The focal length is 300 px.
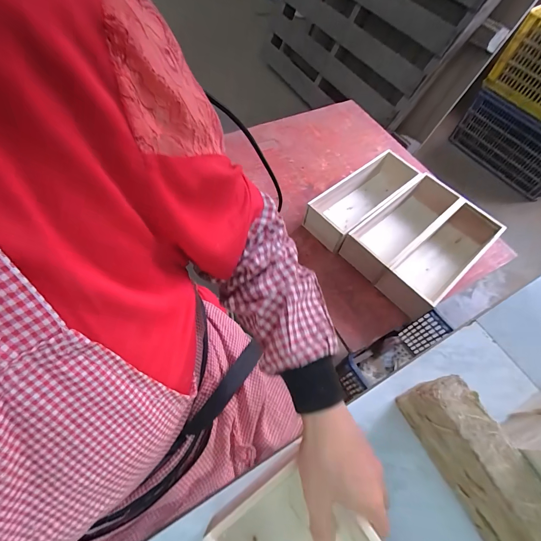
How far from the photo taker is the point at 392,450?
38.0cm

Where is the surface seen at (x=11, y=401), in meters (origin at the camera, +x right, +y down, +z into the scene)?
(-0.118, 0.060, 0.137)

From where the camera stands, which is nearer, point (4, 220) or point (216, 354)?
point (4, 220)

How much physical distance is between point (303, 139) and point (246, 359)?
864 millimetres

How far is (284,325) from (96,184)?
18.8cm

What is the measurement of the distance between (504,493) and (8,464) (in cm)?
38.7

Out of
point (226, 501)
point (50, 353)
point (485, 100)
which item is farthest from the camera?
point (485, 100)

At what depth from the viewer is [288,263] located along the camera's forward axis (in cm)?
31.1

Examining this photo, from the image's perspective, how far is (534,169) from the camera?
1374mm

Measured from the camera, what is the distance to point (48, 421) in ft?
0.490

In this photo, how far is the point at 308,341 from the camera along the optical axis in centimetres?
28.4

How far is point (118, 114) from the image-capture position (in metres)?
0.138

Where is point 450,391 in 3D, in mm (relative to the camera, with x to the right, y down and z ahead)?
(194, 130, 322)

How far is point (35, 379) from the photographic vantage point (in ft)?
0.462

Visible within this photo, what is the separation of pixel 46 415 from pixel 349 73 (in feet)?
5.721

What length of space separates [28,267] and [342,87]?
1.792m

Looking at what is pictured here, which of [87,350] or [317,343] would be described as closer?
[87,350]

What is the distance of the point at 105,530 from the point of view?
1.033 ft

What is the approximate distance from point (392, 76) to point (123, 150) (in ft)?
5.079

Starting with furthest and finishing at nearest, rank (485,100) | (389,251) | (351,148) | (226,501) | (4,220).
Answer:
(485,100) → (351,148) → (389,251) → (226,501) → (4,220)

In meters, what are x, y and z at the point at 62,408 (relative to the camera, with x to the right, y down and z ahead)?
(-0.106, 0.071, 0.153)

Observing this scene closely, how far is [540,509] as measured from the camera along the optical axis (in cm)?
27.3

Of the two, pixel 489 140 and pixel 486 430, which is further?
pixel 489 140
